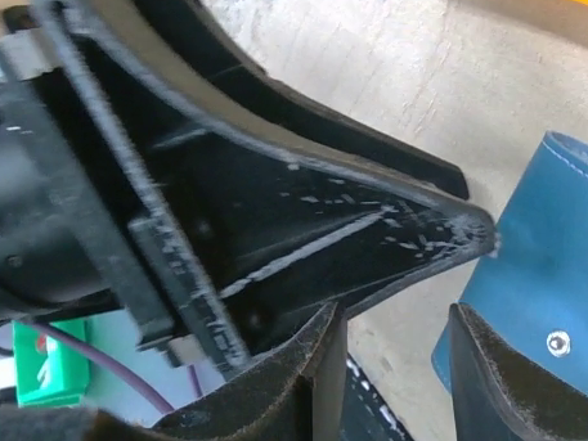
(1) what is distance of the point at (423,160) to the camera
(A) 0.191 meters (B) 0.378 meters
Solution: (A)
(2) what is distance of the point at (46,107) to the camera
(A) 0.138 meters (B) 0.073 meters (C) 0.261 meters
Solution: (A)
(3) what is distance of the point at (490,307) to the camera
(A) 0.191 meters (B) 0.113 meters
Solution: (A)
